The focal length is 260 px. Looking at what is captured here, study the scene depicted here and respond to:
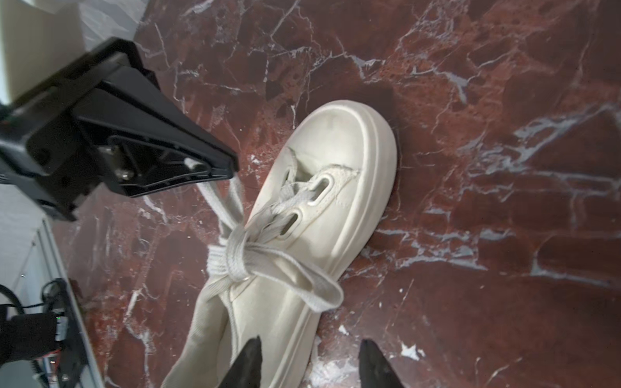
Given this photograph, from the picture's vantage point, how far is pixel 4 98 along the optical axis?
0.12m

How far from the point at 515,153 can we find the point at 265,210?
0.563 feet

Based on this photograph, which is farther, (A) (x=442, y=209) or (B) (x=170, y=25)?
(B) (x=170, y=25)

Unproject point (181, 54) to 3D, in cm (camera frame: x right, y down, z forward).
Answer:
(-21.2, -21.4, 43.4)

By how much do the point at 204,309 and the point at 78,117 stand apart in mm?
129

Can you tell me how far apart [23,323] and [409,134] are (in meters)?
0.59

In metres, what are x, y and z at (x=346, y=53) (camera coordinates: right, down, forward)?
(0.035, -0.128, 0.262)

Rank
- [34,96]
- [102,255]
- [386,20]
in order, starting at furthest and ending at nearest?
[102,255], [386,20], [34,96]

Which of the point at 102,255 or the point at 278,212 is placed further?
the point at 102,255

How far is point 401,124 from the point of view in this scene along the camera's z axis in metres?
0.22

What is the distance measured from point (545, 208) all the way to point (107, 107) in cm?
25.5

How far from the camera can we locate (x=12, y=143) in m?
0.12

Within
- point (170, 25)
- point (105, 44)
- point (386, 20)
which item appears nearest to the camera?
point (105, 44)

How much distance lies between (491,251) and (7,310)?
0.64 meters

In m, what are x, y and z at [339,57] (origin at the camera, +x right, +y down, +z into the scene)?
(0.029, -0.127, 0.266)

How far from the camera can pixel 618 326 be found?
0.447ft

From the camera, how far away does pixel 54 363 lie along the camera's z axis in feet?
1.36

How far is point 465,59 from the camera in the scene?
0.20 meters

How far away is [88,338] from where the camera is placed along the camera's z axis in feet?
1.32

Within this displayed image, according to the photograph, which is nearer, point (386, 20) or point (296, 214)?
point (296, 214)

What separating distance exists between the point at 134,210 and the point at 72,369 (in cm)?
24.0

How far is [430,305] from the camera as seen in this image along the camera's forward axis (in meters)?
0.18

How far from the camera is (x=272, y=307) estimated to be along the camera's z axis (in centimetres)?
16.8
